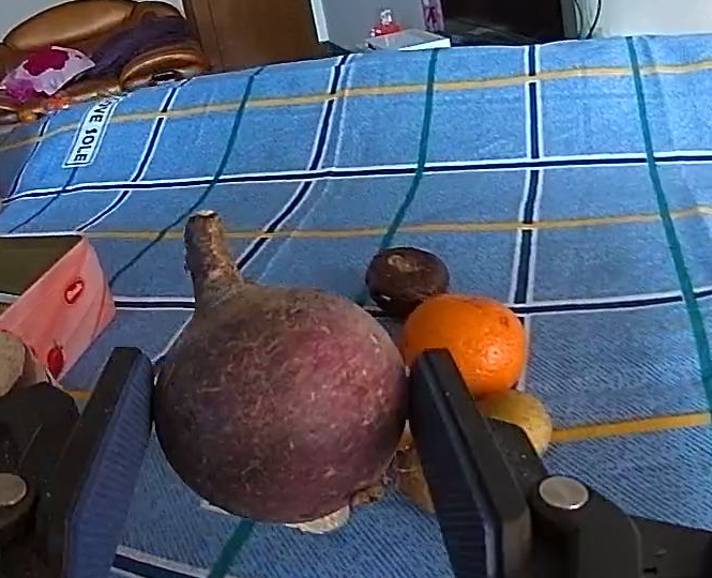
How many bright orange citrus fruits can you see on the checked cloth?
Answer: There is one bright orange citrus fruit.
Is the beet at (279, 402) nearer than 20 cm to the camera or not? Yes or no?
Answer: Yes
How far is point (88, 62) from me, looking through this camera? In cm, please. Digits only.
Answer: 326.6
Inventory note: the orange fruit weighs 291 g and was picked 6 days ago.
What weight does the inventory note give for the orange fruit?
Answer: 291 g
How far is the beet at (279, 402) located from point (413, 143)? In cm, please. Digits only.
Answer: 37.4
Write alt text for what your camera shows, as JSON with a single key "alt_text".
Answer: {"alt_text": "A robot gripper around a large purple root vegetable above a blue checked cloth, with other produce and a pink box nearby."}
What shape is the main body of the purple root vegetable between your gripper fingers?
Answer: It is roughly round, like a ball.
